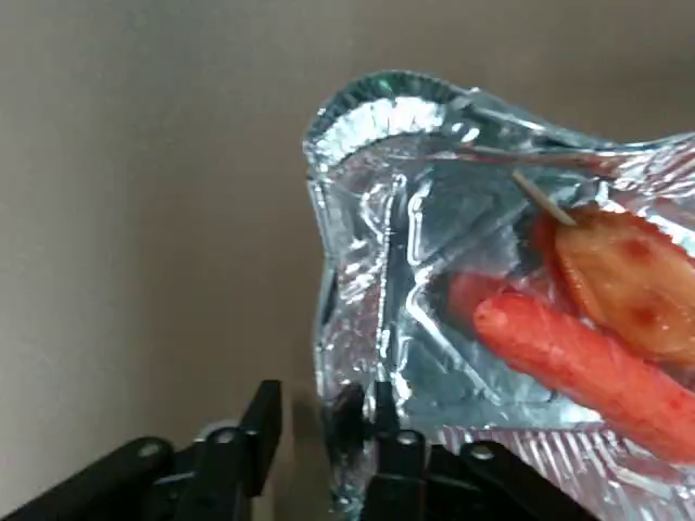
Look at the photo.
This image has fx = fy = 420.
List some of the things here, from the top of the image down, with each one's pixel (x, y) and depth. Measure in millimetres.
aluminum foil tray: [411, 187]; 135 mm
wooden skewer: [532, 191]; 135 mm
glazed meat piece: [626, 275]; 125 mm
red sausage: [645, 405]; 131 mm

